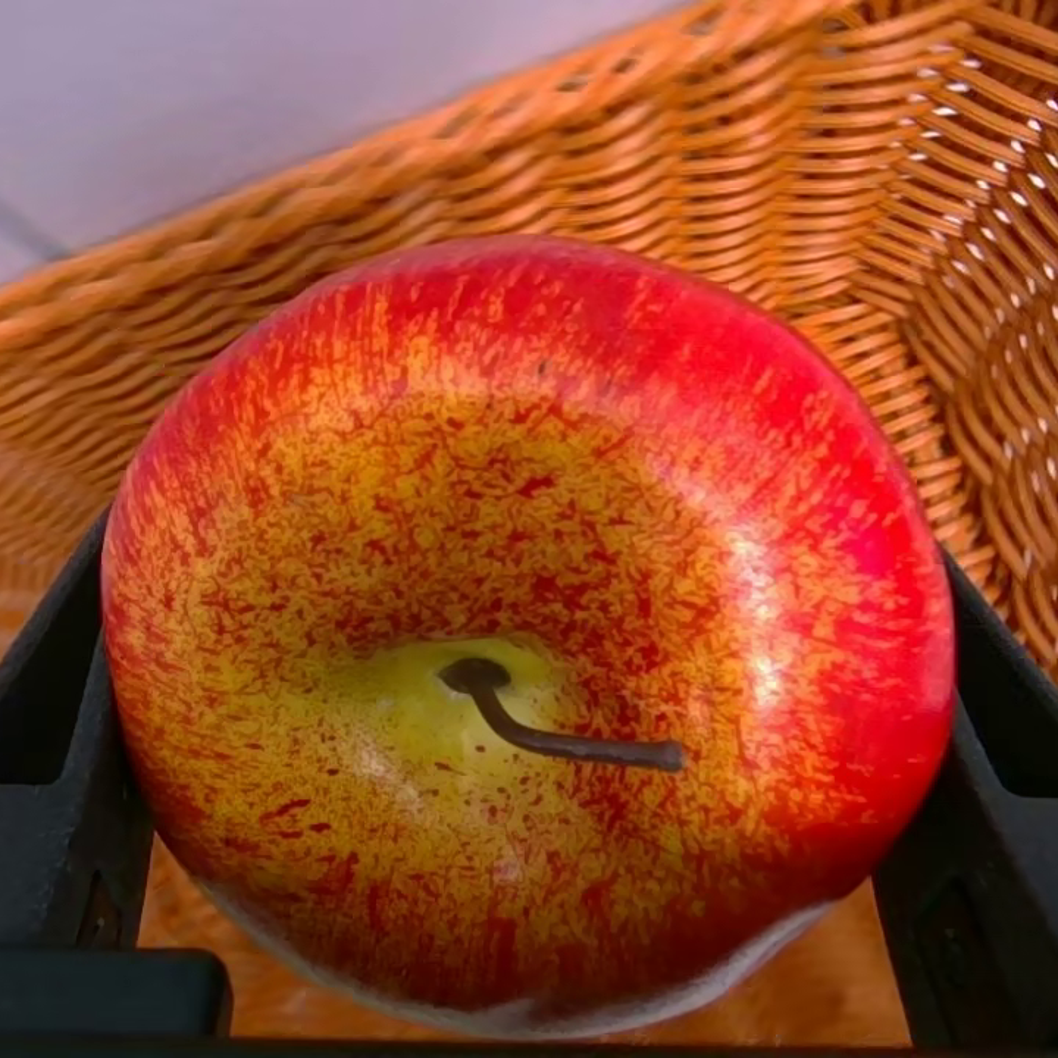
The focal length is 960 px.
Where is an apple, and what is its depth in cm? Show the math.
Location: (526, 582)
Endpoints: (201, 885), (843, 379)
Apparent span = sqrt((843 - 201)^2 + (885 - 379)^2) = 817 px
Actual span ≈ 6.7 cm
Depth = focal length * actual span / apparent span = 960 * 6.7 / 817 = 7.9 cm
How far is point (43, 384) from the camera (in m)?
0.219
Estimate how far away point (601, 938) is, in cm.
7.4
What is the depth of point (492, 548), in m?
0.072
